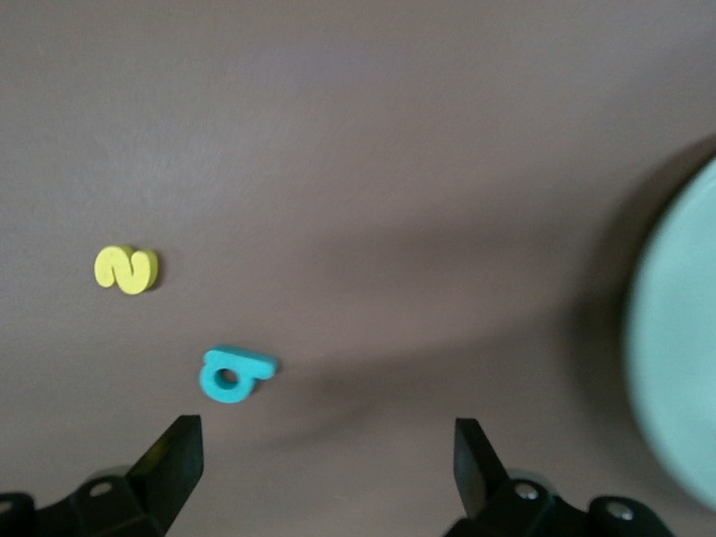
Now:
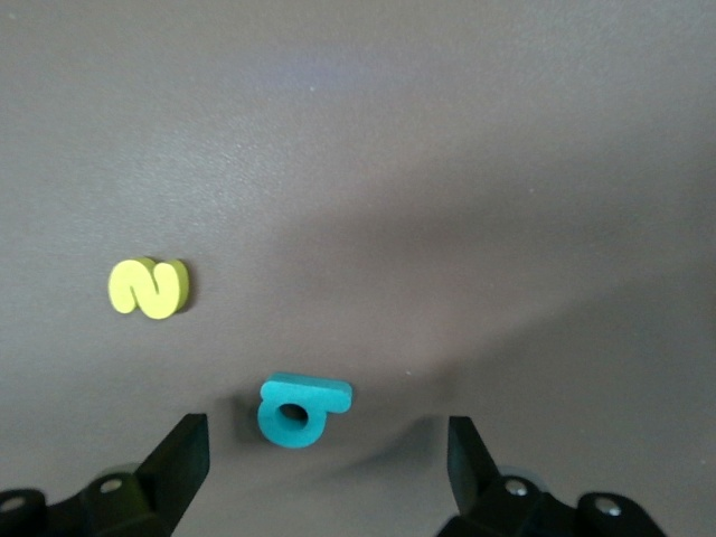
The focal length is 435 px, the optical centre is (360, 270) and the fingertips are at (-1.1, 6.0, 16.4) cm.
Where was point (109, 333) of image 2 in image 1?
[90, 301]
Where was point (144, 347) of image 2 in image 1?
[117, 315]
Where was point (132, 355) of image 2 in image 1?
[107, 319]
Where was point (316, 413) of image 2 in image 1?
[245, 378]
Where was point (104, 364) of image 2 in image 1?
[84, 324]
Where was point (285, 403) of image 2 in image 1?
[222, 368]
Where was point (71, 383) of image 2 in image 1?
[55, 336]
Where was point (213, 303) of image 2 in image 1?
[176, 285]
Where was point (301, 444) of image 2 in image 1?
[232, 400]
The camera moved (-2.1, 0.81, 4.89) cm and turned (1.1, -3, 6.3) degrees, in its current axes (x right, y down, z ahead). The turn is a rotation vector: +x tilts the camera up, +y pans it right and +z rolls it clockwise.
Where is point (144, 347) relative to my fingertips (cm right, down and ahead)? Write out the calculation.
In image 1: (117, 315)
Lens distortion: small
With the camera's turn undone = (117, 315) rotated by (-1.1, 3, -6.3) degrees = (152, 347)
Parallax in x = 152 - 144 = 8 px, too small to triangulate
Estimated depth ≈ 15.9 cm
Right of the camera = (x - centre x) · depth / focal length = (144 - 360) · 15.9 / 435 = -7.9 cm
Down from the camera = (y - centre y) · depth / focal length = (347 - 270) · 15.9 / 435 = 2.8 cm
Offset = (right, down, depth) - fingertips = (-7.9, 2.8, 15.9) - (-1.1, 6.0, 16.4) = (-6.8, -3.2, -0.5) cm
Between the fingers? no
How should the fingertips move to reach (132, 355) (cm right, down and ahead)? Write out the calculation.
In image 1: (107, 319)
Lens distortion: small, but the parallax is too slight for a reliable depth
Estimated depth ≈ 15.9 cm
Right of the camera = (x - centre x) · depth / focal length = (132 - 360) · 15.9 / 435 = -8.3 cm
Down from the camera = (y - centre y) · depth / focal length = (355 - 270) · 15.9 / 435 = 3.1 cm
Offset = (right, down, depth) - fingertips = (-8.3, 3.1, 15.9) - (-1.1, 6.0, 16.4) = (-7.2, -2.9, -0.5) cm
Between the fingers? no
